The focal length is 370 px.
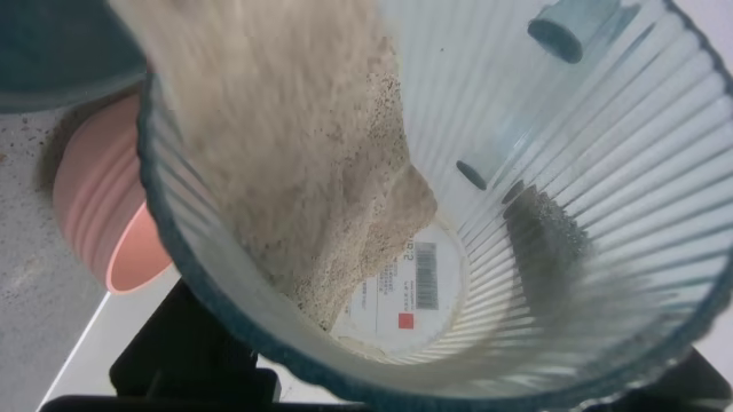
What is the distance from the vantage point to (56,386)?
0.463 meters

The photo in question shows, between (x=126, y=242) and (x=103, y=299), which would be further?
(x=103, y=299)

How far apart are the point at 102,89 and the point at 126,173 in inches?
3.84

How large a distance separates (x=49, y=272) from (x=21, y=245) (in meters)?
0.066

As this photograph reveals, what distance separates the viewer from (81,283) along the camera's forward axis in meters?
0.363

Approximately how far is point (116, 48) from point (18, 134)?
0.448 ft

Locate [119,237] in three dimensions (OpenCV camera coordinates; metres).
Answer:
(-0.122, 0.014, 0.184)

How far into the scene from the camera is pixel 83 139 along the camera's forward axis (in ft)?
0.651

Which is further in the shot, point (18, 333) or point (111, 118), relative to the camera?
point (18, 333)

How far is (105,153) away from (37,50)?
0.110 meters

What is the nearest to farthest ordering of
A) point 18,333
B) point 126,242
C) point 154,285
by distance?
point 126,242 → point 18,333 → point 154,285

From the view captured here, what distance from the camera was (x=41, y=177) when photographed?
224 mm

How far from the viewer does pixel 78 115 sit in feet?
0.707

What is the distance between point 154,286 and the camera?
41.8 centimetres

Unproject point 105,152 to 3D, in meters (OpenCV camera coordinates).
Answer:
(-0.132, -0.029, 0.188)

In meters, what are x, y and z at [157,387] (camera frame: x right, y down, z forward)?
(-0.038, 0.033, 0.068)

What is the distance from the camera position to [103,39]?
0.339 ft

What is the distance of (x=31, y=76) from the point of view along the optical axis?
0.088 metres

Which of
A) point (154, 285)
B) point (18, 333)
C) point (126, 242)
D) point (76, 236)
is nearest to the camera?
point (76, 236)

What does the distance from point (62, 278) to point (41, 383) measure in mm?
226

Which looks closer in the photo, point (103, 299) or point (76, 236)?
point (76, 236)

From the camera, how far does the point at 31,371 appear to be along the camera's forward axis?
0.392 metres
